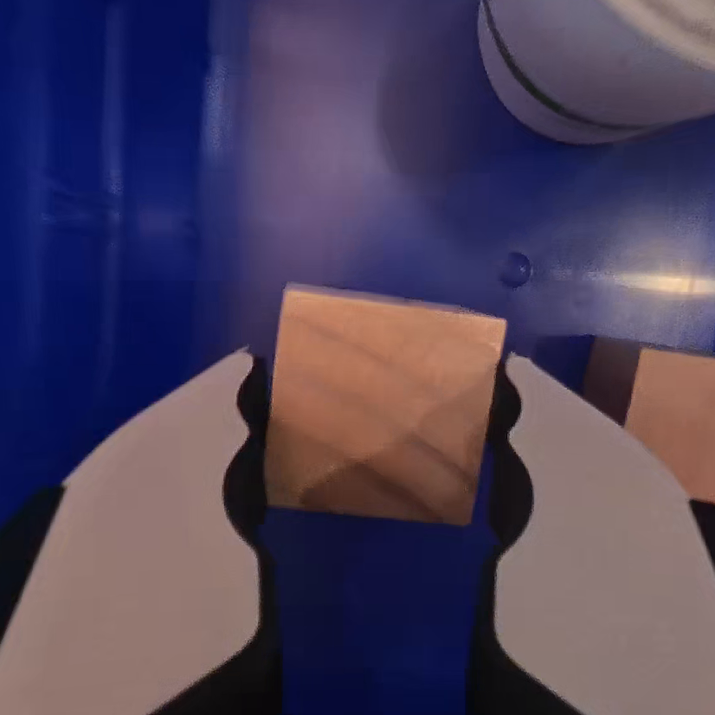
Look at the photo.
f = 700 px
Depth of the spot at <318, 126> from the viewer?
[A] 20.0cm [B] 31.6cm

A

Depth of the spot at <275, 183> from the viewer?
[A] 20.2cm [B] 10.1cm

A

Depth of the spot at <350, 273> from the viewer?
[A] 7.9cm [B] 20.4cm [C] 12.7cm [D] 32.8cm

B

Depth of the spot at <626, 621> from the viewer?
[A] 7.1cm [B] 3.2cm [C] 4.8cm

A

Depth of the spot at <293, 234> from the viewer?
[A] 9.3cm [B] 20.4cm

B

